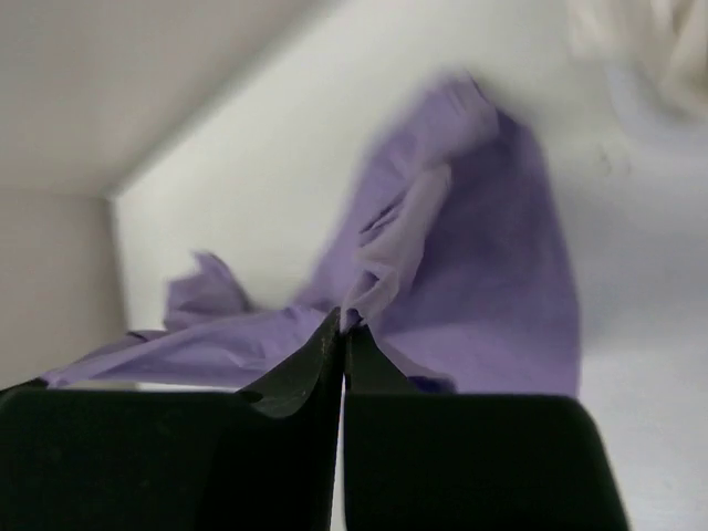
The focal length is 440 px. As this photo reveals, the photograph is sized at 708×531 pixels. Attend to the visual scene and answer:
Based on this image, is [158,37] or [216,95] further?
[216,95]

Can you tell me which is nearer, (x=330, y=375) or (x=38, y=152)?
(x=330, y=375)

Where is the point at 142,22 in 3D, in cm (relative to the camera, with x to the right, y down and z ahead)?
(-25.4, -27.4, 49.1)

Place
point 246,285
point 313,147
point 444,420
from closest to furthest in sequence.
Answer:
point 444,420 < point 313,147 < point 246,285

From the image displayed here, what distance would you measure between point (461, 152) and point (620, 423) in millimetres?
256

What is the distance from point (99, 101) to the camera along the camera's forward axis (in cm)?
59.7

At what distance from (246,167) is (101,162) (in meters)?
0.320

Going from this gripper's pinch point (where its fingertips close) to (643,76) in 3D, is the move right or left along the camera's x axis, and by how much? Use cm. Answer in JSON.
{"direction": "right", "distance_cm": 17.7}

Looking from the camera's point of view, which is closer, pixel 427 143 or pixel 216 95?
pixel 427 143

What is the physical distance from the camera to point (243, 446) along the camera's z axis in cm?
3.9

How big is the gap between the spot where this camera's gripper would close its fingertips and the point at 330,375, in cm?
6.0

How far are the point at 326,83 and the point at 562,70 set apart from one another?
10.73 inches

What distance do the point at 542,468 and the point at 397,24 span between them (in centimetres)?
51.2

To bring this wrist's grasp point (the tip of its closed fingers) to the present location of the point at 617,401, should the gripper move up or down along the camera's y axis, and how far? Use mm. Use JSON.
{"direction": "down", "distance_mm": 89}

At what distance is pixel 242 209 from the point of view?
0.618 meters

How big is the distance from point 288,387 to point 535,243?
0.329 meters

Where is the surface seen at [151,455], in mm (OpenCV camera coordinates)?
(-15, 14, 31)

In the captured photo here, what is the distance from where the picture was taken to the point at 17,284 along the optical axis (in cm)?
74.4

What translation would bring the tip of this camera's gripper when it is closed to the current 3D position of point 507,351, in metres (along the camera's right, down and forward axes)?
(0.131, 0.059, 0.231)

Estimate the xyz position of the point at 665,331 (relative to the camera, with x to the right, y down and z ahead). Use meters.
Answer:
(0.223, 0.051, 0.318)

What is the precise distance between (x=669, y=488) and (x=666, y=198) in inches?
8.38

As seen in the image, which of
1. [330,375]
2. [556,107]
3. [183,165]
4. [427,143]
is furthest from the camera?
[183,165]

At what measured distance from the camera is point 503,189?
0.380 metres

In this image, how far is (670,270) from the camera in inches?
12.47

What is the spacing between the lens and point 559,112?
1.199 ft

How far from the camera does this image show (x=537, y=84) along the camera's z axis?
0.377 metres

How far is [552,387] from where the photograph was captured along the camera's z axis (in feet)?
1.185
